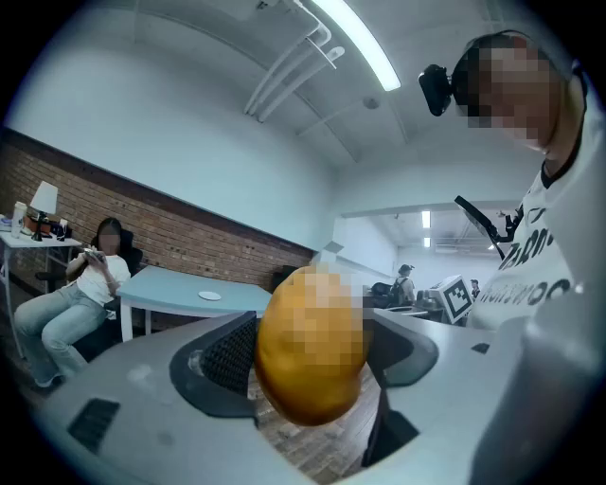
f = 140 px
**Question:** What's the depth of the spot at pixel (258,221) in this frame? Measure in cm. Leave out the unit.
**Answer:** 160.8

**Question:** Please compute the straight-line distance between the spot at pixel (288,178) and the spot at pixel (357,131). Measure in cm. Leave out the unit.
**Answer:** 143.4

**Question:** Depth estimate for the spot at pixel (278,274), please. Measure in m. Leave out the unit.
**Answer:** 1.837

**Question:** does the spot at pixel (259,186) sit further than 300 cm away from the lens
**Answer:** No

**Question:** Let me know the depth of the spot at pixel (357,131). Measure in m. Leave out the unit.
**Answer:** 1.917

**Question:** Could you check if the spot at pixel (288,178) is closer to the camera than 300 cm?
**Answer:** Yes

